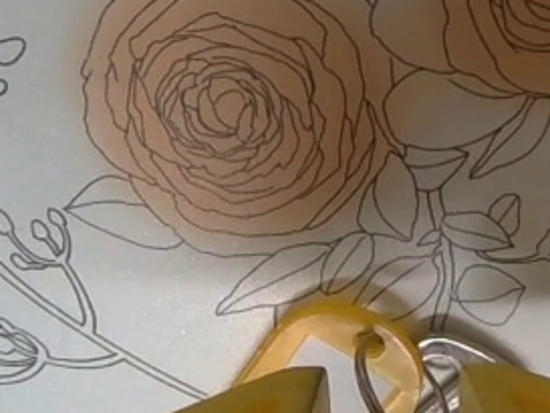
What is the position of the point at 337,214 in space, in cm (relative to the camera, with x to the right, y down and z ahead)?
(0.8, 0.1, 10.4)

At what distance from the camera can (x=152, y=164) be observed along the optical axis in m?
0.106

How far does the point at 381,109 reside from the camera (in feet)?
0.314

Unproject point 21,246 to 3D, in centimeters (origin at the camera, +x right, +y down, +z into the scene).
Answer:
(-3.5, 0.5, 11.6)

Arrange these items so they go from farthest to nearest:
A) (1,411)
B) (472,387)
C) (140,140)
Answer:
(1,411), (140,140), (472,387)

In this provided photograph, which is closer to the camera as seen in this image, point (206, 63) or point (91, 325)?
point (206, 63)

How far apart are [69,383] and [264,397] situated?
0.051 meters

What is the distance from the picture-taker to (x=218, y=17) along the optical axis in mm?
94

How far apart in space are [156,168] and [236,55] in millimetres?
20

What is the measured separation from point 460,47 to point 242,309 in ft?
0.158

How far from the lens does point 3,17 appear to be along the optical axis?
100mm

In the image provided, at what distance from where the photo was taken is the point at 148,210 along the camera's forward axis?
0.109 metres

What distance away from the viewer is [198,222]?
0.109 meters

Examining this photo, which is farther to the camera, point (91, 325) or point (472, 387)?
point (91, 325)

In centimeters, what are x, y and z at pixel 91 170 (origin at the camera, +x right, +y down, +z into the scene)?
(-2.4, -0.5, 10.8)

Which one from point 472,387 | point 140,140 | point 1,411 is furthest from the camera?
point 1,411

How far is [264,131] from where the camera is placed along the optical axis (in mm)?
100

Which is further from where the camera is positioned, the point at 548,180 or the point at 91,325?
the point at 91,325

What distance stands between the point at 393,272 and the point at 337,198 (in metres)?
0.013

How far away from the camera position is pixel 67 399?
0.420 feet

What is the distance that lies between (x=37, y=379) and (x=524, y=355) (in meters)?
0.072

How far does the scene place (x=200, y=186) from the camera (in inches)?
4.16
